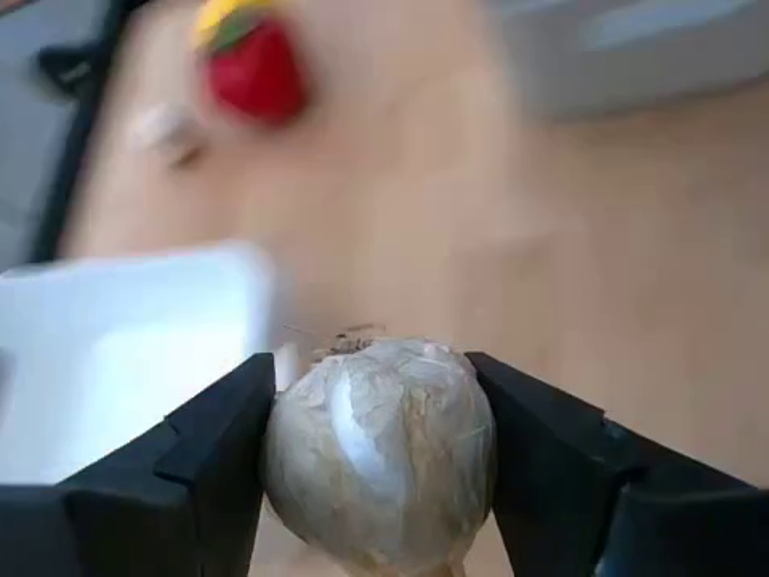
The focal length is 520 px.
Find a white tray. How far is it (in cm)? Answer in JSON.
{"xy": [84, 377], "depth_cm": 33.0}
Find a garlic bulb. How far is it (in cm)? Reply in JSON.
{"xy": [380, 452], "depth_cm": 7.8}
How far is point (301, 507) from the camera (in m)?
0.081
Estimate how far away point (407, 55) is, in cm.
31.5
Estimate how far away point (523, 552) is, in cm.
8.1
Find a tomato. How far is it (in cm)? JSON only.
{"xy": [255, 72], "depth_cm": 30.4}
